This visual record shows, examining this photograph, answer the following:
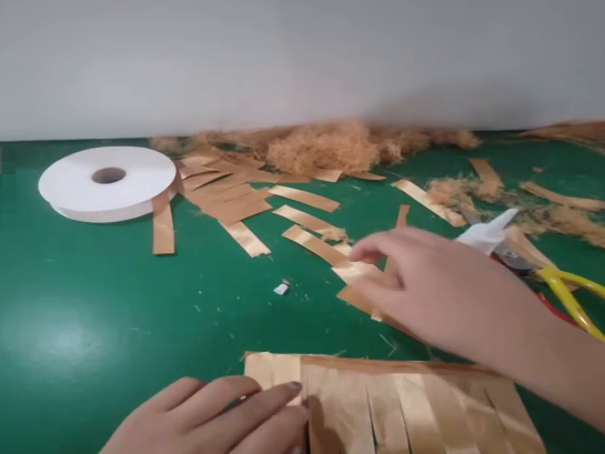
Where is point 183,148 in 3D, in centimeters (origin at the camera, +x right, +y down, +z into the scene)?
(-15.5, -13.5, 45.9)

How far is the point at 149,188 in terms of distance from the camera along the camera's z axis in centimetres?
37.7

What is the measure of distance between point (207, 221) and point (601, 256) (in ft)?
1.227

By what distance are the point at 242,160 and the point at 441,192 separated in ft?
0.761

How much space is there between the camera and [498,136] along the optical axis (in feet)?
1.799

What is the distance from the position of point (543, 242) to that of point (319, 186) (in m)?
0.228

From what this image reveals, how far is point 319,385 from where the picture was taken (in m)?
0.246

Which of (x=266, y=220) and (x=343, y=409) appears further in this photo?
(x=266, y=220)

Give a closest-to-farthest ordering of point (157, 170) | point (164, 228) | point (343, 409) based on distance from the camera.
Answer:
point (343, 409) → point (164, 228) → point (157, 170)

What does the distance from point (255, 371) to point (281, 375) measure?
1.9cm

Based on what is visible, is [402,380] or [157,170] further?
[157,170]

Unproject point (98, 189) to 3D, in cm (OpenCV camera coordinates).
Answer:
(-22.4, -5.6, 36.7)

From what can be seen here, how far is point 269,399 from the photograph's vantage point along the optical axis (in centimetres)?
18.9

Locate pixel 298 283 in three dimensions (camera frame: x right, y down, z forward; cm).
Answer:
(-0.6, 6.6, 31.6)

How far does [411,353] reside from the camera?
276mm

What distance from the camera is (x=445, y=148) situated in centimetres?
52.3

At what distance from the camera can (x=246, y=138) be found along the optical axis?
1.538ft

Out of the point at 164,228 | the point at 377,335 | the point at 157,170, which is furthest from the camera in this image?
the point at 157,170

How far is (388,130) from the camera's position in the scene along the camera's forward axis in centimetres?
50.1

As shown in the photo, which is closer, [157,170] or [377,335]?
[377,335]

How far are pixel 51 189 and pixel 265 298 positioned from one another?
28.2 cm

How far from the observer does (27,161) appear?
0.377 meters

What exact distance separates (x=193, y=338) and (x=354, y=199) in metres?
0.258
